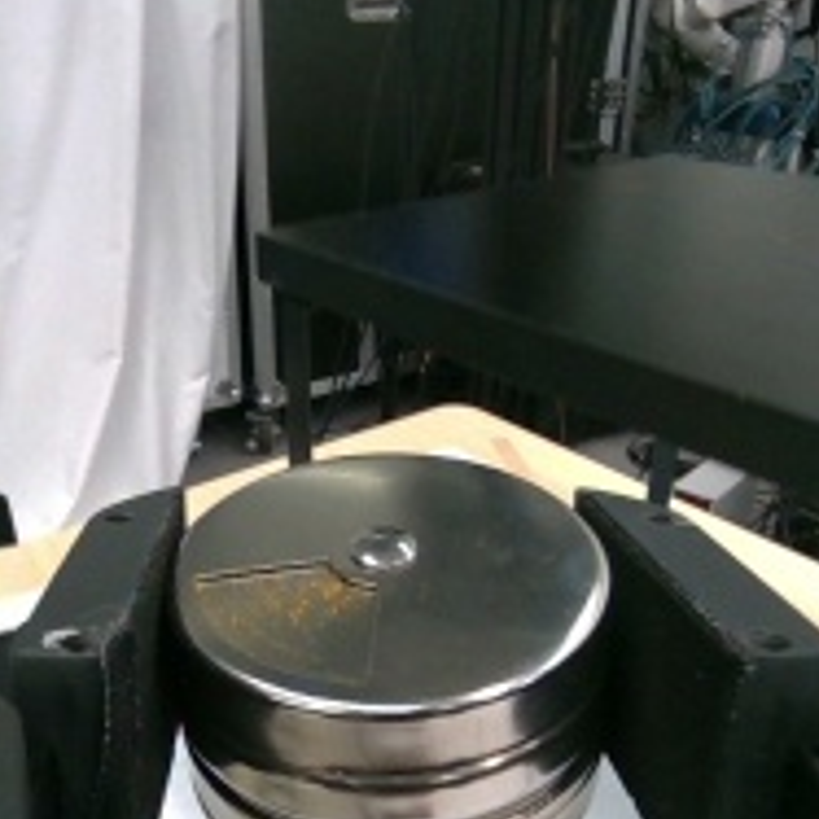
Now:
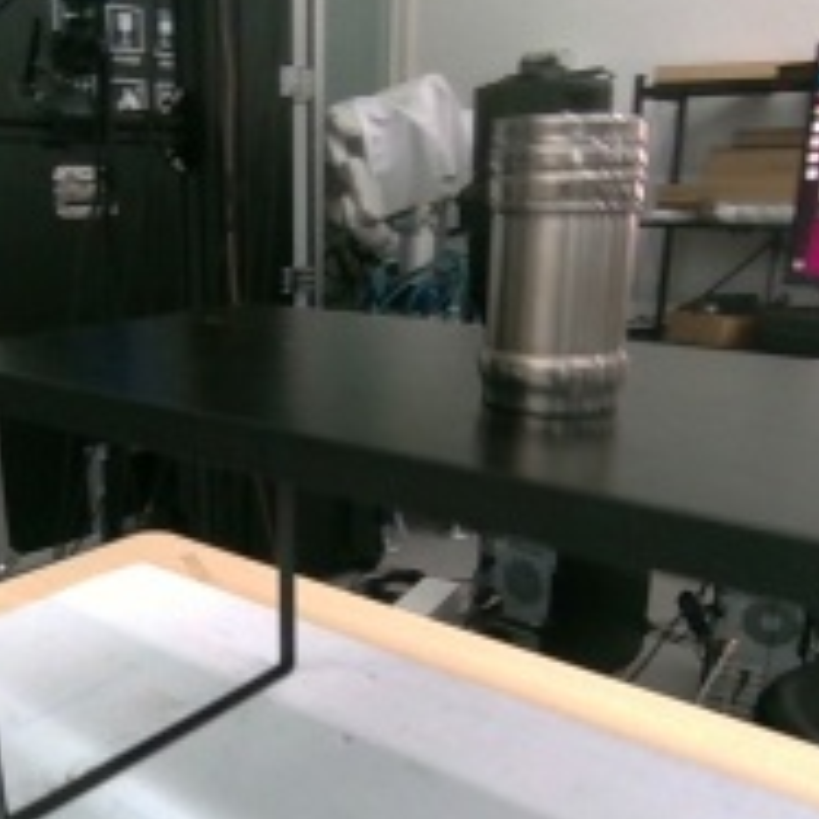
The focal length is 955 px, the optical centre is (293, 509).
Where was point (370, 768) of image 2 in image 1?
hidden
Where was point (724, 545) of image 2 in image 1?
moved
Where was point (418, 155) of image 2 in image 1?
out of view
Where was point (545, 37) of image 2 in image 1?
out of view
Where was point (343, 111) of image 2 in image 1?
out of view
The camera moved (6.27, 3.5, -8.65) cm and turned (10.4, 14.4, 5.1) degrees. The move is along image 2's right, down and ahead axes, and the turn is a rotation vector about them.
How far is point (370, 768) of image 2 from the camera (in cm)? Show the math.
In image 1: hidden, so can't triangulate
Depth ≈ 47.8 cm
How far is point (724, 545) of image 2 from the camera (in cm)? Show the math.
In image 1: it moved, so can't triangulate
Depth ≈ 18.7 cm
